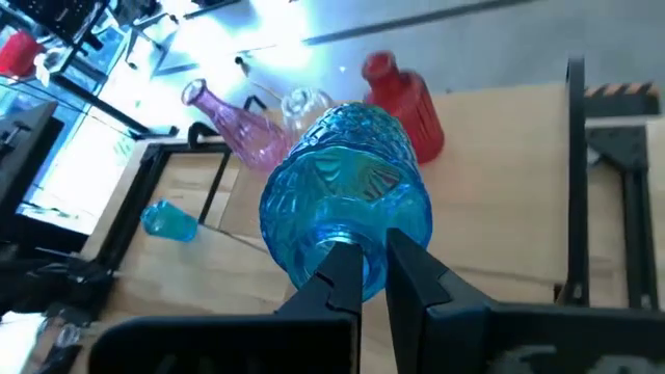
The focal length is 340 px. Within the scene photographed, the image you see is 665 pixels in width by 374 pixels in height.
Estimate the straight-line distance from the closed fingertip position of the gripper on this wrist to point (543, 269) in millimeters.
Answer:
232

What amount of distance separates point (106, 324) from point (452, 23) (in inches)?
75.21

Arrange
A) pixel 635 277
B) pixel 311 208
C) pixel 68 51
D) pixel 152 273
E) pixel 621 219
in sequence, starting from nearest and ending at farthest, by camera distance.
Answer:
pixel 311 208
pixel 635 277
pixel 621 219
pixel 152 273
pixel 68 51

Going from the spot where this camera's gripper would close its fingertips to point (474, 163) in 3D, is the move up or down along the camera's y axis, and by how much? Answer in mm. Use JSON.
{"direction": "up", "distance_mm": 42}

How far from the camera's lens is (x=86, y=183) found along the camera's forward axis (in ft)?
8.69

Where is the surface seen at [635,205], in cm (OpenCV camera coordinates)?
(32.4, 2.0, 36.5)

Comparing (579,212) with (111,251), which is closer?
(579,212)

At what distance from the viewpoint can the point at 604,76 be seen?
1.30m

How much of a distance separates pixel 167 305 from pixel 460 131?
614 millimetres

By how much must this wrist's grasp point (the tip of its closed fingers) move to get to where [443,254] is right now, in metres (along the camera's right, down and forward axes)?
(0.087, 0.044, 0.205)

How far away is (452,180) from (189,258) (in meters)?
0.55

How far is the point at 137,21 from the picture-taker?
3130mm

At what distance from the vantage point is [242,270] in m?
0.60

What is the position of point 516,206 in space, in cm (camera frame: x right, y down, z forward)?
(16.0, 1.8, 30.2)

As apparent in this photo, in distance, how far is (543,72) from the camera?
1.43 metres

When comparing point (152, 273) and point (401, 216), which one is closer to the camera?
point (401, 216)

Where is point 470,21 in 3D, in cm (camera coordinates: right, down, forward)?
(67.4, -85.2, 172.2)

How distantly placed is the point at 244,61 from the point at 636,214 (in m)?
2.55

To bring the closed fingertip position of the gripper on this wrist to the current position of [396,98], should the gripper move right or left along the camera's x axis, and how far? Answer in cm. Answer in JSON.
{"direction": "right", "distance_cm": 3.9}

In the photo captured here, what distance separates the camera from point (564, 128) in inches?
12.24

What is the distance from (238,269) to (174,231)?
0.16 meters

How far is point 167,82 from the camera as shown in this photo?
2858mm

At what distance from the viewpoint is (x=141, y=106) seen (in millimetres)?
2887

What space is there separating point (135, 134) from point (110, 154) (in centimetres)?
28.9

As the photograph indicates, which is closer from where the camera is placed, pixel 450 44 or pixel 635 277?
pixel 635 277

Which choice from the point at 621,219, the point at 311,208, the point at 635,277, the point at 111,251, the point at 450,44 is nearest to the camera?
the point at 311,208

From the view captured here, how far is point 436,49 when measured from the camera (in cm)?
174.2
